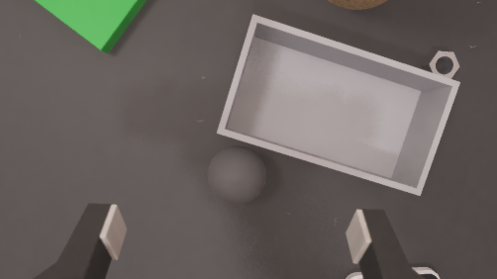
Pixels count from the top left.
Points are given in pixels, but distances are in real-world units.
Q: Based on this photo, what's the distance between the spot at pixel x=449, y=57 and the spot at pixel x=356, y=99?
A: 70 mm.
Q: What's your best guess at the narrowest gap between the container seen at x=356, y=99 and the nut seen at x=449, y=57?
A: 6 mm.
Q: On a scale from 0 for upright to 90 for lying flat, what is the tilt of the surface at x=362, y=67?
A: 2°.
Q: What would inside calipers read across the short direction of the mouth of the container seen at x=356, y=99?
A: 67 mm.
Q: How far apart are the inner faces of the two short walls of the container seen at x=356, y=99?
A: 128 mm.
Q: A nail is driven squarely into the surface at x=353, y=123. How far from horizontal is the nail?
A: 90°.
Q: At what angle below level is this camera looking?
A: 86°.
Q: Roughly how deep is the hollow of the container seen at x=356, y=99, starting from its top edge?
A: 35 mm.
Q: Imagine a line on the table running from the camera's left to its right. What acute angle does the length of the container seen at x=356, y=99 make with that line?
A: 17°.
